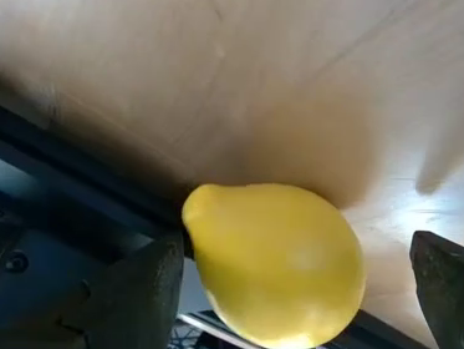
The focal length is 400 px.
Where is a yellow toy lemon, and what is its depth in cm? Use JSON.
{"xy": [278, 254], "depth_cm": 10.1}
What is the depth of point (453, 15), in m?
0.067
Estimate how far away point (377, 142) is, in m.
0.097
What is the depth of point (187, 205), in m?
0.117
